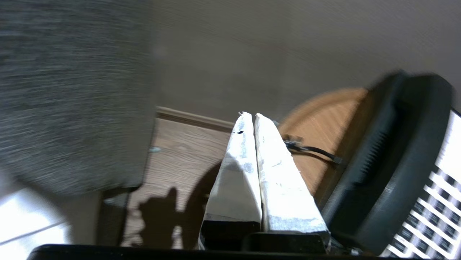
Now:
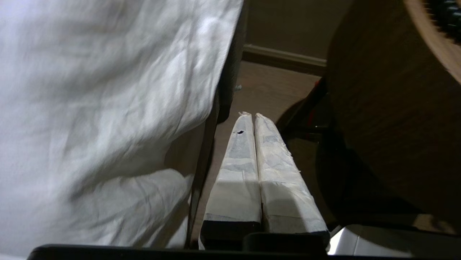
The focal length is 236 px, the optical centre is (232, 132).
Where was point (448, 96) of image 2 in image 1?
out of view
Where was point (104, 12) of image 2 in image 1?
out of view
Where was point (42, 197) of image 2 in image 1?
out of view
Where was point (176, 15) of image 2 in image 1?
out of view
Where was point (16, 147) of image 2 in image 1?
out of view
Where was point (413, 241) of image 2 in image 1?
out of view
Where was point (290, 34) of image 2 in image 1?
[205, 106]
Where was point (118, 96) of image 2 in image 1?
out of view
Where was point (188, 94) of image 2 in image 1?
out of view
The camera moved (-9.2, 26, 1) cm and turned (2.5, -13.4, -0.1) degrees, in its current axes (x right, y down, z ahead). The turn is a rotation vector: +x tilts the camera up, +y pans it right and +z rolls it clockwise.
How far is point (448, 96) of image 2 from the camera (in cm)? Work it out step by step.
Same point in image 1: out of view, so can't triangulate
Estimated depth ~ 18.4 cm
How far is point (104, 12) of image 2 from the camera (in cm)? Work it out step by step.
Same point in image 1: out of view, so can't triangulate
Estimated depth ~ 13.0 cm
